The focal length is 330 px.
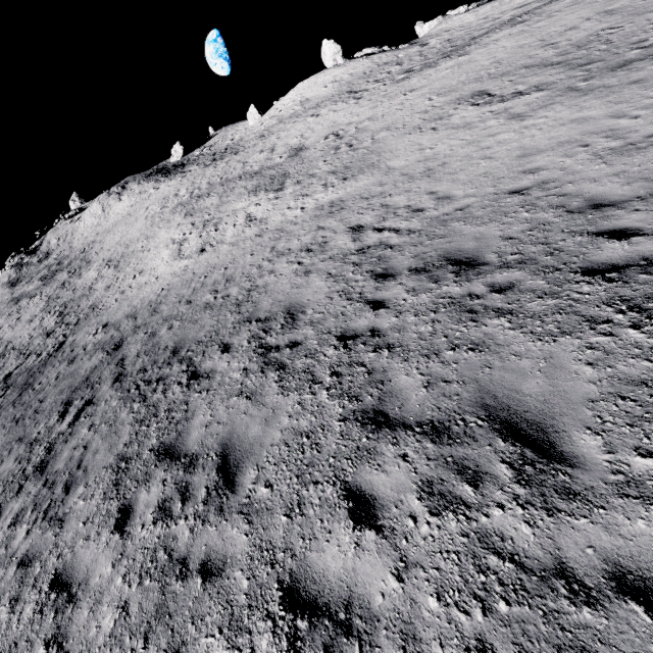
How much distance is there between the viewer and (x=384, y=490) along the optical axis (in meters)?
3.72

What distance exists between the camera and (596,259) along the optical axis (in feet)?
16.6

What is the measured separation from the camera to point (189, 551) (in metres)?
4.22

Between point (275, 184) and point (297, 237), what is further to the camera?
point (275, 184)

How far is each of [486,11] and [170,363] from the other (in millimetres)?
45606

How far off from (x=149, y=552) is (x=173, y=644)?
137cm

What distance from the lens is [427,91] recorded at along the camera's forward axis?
19.8 meters

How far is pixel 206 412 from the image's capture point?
653cm

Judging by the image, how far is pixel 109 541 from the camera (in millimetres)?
4988

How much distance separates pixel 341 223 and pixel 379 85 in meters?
25.2

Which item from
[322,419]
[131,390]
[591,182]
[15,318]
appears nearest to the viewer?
[322,419]

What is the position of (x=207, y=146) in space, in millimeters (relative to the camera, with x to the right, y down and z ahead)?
(-19910, -30164, 54688)

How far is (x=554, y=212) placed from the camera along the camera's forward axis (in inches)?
260

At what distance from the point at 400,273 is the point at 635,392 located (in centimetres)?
476

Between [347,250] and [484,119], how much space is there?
28.4 feet

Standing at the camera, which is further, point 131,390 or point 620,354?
point 131,390

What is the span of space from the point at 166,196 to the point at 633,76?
41211mm

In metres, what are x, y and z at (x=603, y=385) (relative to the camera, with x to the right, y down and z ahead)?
(3.00, 0.64, 3.54)

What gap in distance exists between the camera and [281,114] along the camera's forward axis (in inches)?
1639

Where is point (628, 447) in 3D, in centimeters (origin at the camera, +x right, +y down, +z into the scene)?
(278, 111, 301)

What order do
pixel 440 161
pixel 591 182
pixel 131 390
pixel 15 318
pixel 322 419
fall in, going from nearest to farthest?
pixel 322 419, pixel 591 182, pixel 131 390, pixel 440 161, pixel 15 318

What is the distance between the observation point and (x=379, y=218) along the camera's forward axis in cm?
1078
